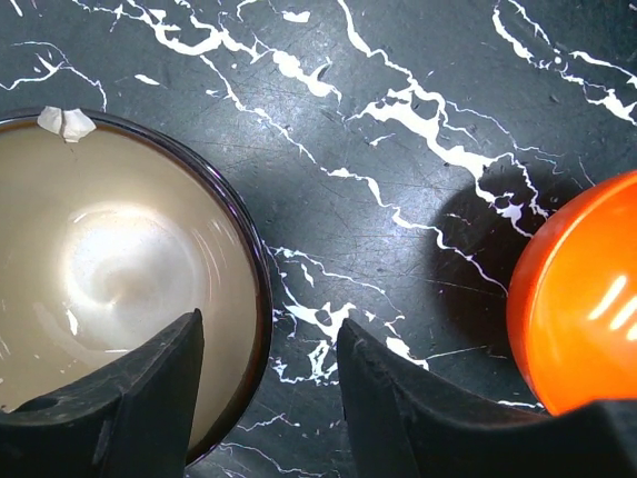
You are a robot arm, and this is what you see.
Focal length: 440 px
approach-axis distance from the fingertips to the bowl at (571, 306) (cm): 3.5
the bowl at (571, 306) L/R of the jaws: right
